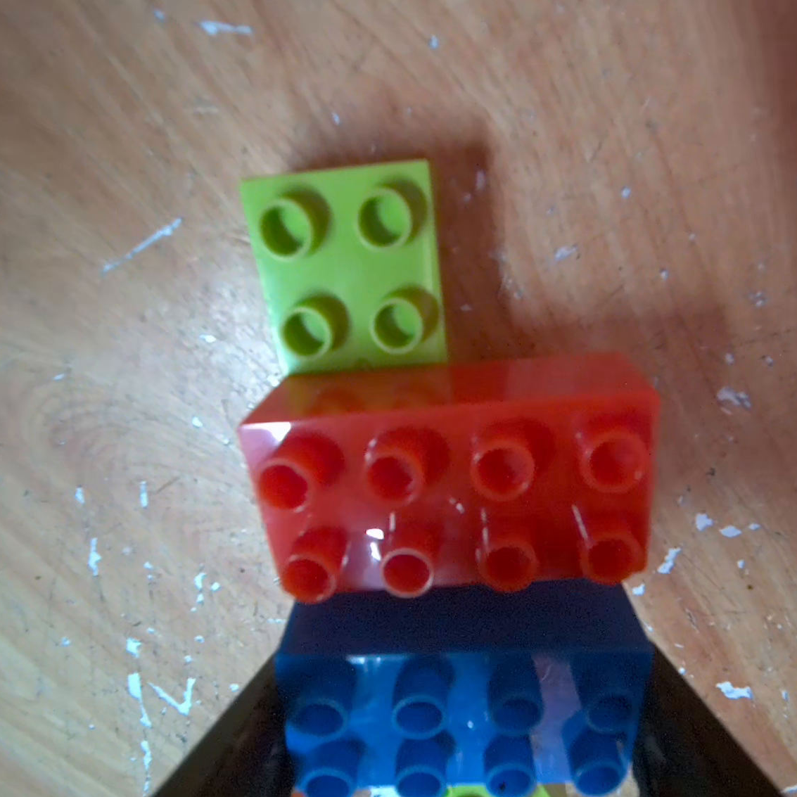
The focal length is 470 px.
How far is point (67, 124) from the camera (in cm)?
9.2
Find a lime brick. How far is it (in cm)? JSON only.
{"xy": [342, 227], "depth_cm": 8.0}
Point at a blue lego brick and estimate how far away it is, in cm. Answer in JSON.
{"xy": [520, 690], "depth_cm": 7.8}
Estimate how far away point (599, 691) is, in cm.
8.0
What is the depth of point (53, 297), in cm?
10.4
